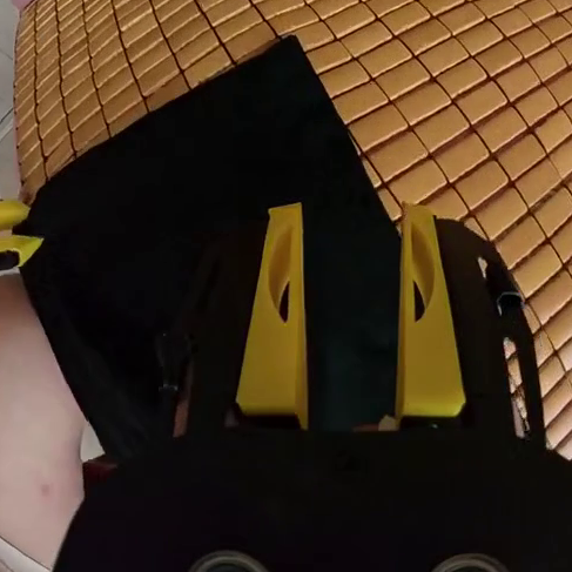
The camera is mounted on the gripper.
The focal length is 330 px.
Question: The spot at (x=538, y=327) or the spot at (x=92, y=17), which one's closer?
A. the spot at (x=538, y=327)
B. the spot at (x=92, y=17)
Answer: A.

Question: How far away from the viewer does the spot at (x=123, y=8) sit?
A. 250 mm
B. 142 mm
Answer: A.

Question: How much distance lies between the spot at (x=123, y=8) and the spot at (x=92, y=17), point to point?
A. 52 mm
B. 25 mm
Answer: A.

